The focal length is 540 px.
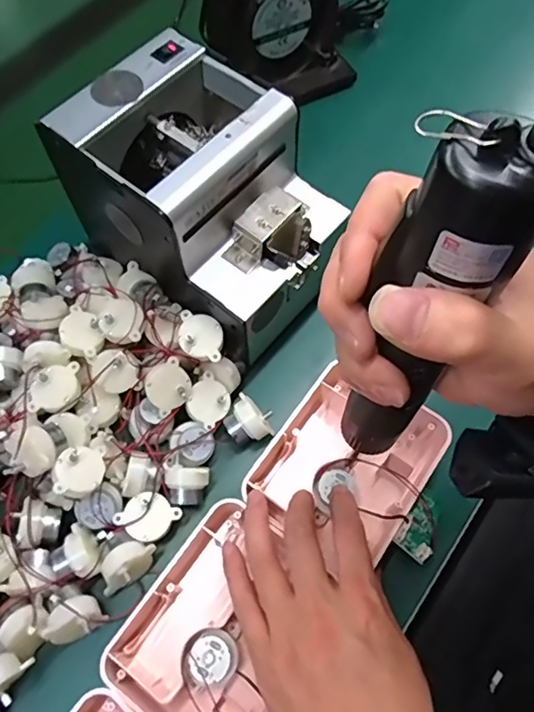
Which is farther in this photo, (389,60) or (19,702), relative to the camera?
(389,60)

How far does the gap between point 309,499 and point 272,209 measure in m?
0.196

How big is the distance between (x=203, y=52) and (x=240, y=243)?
0.444 feet

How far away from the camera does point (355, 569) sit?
28.8 centimetres

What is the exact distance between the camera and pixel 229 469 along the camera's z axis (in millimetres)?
405

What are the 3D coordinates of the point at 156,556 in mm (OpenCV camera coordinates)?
(-77, 140, 377)

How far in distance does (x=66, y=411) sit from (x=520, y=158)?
1.090 ft

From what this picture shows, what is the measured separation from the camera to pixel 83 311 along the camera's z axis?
398 mm

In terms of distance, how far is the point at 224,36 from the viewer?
0.502m

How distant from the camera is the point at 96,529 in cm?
36.2

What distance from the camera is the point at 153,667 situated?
13.51 inches

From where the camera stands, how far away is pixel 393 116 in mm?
610

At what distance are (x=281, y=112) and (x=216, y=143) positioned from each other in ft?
0.166

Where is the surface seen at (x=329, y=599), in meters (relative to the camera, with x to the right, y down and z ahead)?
(0.032, 0.126, 0.279)

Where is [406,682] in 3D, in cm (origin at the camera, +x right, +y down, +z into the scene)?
(6.8, 15.9, 26.3)

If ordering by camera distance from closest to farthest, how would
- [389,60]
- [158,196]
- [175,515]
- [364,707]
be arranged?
[364,707], [158,196], [175,515], [389,60]

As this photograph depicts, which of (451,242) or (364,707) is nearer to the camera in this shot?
(451,242)

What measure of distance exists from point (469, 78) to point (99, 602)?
0.621 m

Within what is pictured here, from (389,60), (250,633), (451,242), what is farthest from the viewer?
(389,60)

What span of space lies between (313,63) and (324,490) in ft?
1.416

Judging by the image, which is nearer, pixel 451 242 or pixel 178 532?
pixel 451 242

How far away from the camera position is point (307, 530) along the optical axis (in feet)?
1.032

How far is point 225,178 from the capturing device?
13.52 inches
